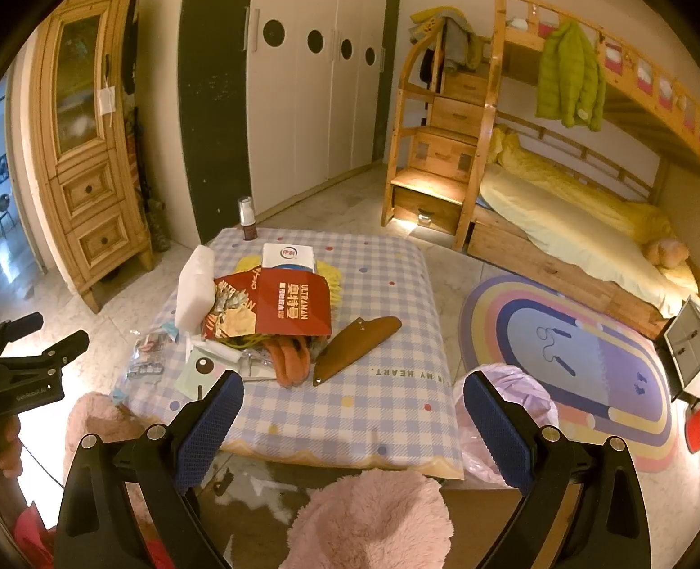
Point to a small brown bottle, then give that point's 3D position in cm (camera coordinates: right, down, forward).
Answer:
[247, 221], at (-21.5, -13.3, 54.6)

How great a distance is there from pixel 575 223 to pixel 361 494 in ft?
5.305

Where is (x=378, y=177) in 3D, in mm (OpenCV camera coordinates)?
(249, -960, 2357)

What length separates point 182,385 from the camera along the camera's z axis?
0.955 ft

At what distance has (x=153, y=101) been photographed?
32.95 inches

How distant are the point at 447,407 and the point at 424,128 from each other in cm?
179.5

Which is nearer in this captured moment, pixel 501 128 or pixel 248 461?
pixel 248 461

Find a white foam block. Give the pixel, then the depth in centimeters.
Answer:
[194,284], 30.1 centimeters

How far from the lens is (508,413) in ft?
0.237

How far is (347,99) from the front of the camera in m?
1.770

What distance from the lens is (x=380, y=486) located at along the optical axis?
0.204 meters

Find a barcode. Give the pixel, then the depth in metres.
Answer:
(145,356), 0.317 metres

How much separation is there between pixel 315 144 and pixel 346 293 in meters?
1.597

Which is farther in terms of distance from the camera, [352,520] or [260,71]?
[260,71]

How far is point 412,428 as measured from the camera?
0.278m

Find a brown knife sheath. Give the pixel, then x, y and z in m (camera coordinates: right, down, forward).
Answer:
(356, 343), at (0.009, 0.077, 0.359)

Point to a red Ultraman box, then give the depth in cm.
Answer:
(295, 302), 29.9 cm

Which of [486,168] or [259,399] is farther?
[486,168]

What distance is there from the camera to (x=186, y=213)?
3.757ft

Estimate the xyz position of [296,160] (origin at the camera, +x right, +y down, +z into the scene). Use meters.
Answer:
(-0.337, -0.784, 1.617)

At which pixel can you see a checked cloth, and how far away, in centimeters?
[385, 397], 31.0 centimeters

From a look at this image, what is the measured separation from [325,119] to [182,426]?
2005mm

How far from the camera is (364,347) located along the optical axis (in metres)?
0.356
